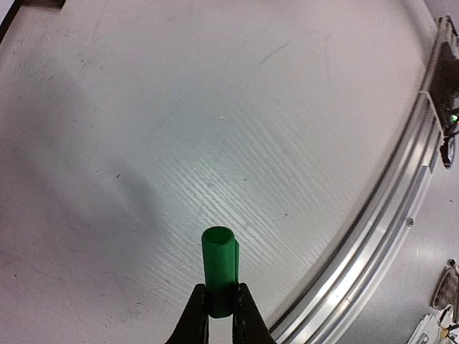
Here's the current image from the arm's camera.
Q: How much distance separates the camera from the green cap at (220, 246)? (Unit: cm) Round it.
A: 7
